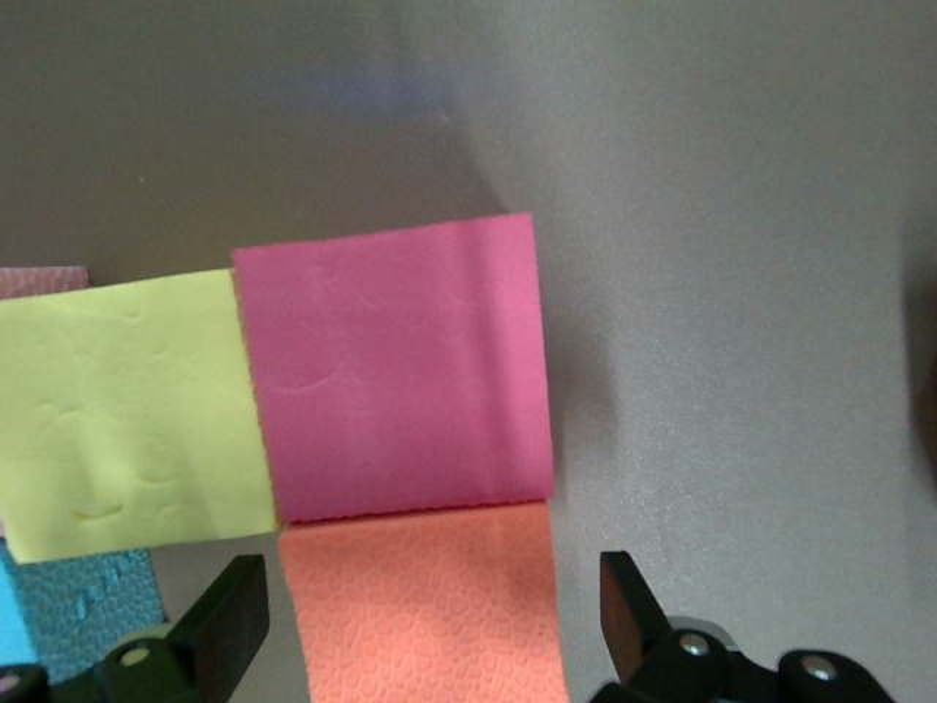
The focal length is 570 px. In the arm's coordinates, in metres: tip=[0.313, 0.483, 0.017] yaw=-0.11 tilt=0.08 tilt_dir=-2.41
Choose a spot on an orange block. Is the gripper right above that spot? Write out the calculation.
Orange block: pixel (425, 602)
Spot straight below the gripper: (434, 560)
Offset right in the picture ≈ 0.003 m
Offset up in the picture ≈ 0.013 m (as if seen from straight overhead; perspective puts the point's pixel below the landing spot)
Picture right, in the arm's axes = (cos(yaw), sin(yaw)) = (cos(-0.11), sin(-0.11)) = (0.994, -0.110)
Picture up, in the arm's axes = (-sin(yaw), cos(yaw)) = (0.110, 0.994)
Move = offset right × picture right + offset up × picture up = 0.003 × (0.994, -0.110) + 0.013 × (0.110, 0.994) = (0.004, 0.013) m
Target = tip + move = (0.313, 0.483) + (0.004, 0.013) = (0.317, 0.496) m
Length of the move = √(0.004² + 0.013²) = 0.014 m
Lined up (within 0.02 m)? 0.014 < 0.02, so yes
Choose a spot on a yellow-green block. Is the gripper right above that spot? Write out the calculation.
Yellow-green block: pixel (129, 418)
Spot straight below the gripper: (434, 560)
Offset right in the picture ≈ -0.060 m
Offset up in the picture ≈ 0.054 m
Picture right, in the arm's axes = (cos(yaw), sin(yaw)) = (cos(-0.11), sin(-0.11)) = (0.994, -0.110)
Picture up, in the arm's axes = (-sin(yaw), cos(yaw)) = (0.110, 0.994)
Move = offset right × picture right + offset up × picture up = -0.060 × (0.994, -0.110) + 0.054 × (0.110, 0.994) = (-0.054, 0.060) m
Target = tip + move = (0.313, 0.483) + (-0.054, 0.060) = (0.259, 0.543) m
Length of the move = √((-0.054)² + 0.060²) = 0.081 m
Lined up (within 0.02 m)? 0.081 ≥ 0.02, so no
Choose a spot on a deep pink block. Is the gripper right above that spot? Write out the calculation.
Deep pink block: pixel (394, 368)
Spot straight below the gripper: (434, 560)
Offset right in the picture ≈ -0.002 m
Offset up in the picture ≈ 0.065 m
Picture right, in the arm's axes = (cos(yaw), sin(yaw)) = (cos(-0.11), sin(-0.11)) = (0.994, -0.110)
Picture up, in the arm's axes = (-sin(yaw), cos(yaw)) = (0.110, 0.994)
Move = offset right × picture right + offset up × picture up = -0.002 × (0.994, -0.110) + 0.065 × (0.110, 0.994) = (0.005, 0.065) m
Target = tip + move = (0.313, 0.483) + (0.005, 0.065) = (0.318, 0.548) m
Length of the move = √(0.005² + 0.065²) = 0.065 m
Lined up (within 0.02 m)? 0.065 ≥ 0.02, so no
